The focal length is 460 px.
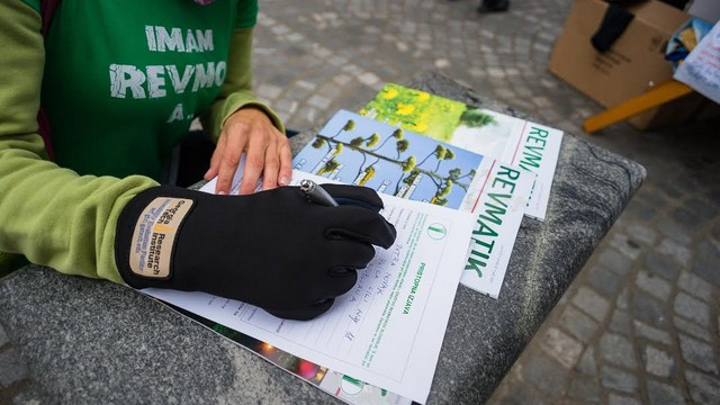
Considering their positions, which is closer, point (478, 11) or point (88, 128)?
point (88, 128)

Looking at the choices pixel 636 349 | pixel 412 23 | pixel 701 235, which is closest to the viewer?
pixel 636 349

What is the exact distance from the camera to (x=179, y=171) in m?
1.08

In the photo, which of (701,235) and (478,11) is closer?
(701,235)

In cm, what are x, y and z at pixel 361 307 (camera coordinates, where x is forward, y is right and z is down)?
(58, 0, 13)

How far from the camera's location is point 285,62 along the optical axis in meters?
2.62

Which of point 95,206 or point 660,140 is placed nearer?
point 95,206

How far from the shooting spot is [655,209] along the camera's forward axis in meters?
2.02

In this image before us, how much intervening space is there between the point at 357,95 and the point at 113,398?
2125 mm

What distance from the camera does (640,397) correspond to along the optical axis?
55.2 inches

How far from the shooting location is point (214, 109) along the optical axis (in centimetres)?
103

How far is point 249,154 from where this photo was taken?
0.80m

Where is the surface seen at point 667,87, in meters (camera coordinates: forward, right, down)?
(2.16, 1.43, -0.54)

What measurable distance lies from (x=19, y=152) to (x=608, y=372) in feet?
5.24

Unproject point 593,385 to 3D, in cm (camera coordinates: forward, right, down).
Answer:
(142, 71, 56)

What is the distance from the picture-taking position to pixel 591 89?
2.64 m

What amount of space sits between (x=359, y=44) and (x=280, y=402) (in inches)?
104

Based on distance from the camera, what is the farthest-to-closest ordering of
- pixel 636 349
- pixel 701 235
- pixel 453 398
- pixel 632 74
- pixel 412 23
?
pixel 412 23
pixel 632 74
pixel 701 235
pixel 636 349
pixel 453 398

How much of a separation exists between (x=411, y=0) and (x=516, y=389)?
2.86 m

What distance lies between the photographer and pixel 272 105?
7.59 feet

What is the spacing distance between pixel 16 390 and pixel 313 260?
1181mm

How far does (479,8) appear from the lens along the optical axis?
3.35 meters

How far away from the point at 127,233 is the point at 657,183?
2.31 m
